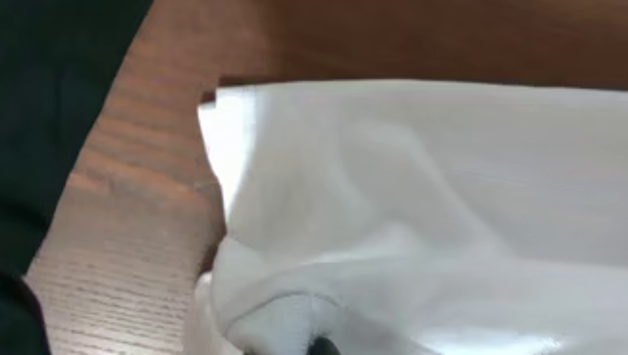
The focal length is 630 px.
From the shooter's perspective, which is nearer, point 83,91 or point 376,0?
point 83,91

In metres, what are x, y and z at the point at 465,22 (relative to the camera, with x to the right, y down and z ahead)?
(0.081, -0.083, 0.335)

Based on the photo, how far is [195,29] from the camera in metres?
0.314

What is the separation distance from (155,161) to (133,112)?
2.7 centimetres

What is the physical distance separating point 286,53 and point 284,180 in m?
0.072

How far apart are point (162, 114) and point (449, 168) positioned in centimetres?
14.5

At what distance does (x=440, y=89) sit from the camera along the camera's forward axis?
31.5 centimetres

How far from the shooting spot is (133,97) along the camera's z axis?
1.023 feet

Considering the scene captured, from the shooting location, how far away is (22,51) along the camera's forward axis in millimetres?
296

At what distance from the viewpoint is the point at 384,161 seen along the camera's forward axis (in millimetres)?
296

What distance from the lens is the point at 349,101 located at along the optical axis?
303 mm

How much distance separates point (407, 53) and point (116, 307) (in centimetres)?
20.0

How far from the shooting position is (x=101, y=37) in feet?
0.997

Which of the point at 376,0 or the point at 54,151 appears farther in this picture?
the point at 376,0

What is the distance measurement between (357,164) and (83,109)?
5.43 inches

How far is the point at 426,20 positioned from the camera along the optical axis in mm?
332

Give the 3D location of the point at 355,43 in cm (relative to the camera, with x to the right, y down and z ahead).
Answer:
(2.1, -7.0, 32.7)

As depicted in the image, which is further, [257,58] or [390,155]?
[257,58]

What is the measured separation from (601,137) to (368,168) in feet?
0.415

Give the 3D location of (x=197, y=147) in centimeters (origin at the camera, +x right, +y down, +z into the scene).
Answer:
(-6.0, -1.5, 31.8)

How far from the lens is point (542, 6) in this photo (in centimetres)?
34.1
